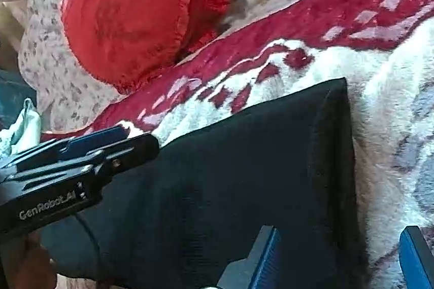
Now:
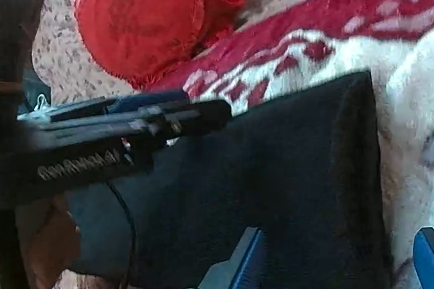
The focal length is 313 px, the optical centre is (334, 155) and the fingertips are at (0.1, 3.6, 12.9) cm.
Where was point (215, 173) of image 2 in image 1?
[202, 178]
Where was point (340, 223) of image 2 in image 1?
[319, 224]
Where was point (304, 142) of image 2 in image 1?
[283, 150]
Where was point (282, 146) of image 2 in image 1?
[263, 153]
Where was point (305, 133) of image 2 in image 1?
[284, 141]
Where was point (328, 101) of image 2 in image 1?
[306, 109]
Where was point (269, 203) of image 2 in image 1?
[253, 206]
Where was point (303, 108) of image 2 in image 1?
[283, 115]
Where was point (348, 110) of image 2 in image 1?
[325, 118]
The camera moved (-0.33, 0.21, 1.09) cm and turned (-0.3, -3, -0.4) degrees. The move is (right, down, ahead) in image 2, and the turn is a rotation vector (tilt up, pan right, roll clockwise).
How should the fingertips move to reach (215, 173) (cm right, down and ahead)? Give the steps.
Match in image 1: (202, 178)
Lens distortion: too large to triangulate
Estimated depth ≈ 17.4 cm
Right of the camera ≈ -7.0 cm
Down from the camera ≈ 1.1 cm
From the fingertips = (right, down, depth) − fingertips = (-7.0, 1.1, 17.4) − (0.1, 3.6, 12.9) = (-7.1, -2.5, 4.5) cm
Is that point where the fingertips would close? no
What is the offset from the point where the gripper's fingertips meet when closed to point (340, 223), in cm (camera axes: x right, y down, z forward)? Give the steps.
Match in image 1: (319, 224)
Lens distortion: small
With the camera's turn undone = (319, 224) rotated by (0.3, 3, 0.4) degrees = (335, 222)
Disparity in x = 335 − 340 = -5 px, too small to triangulate
Estimated depth ≈ 12.6 cm
Right of the camera = (x − centre x) × depth / focal length = (340 − 334) × 12.6 / 313 = 0.2 cm
Down from the camera = (y − centre y) × depth / focal length = (223 − 155) × 12.6 / 313 = 2.7 cm
From the fingertips = (right, down, depth) − fingertips = (0.2, 2.7, 12.6) − (0.1, 3.6, 12.9) = (0.1, -0.9, -0.3) cm
Is that point where the fingertips would close? yes
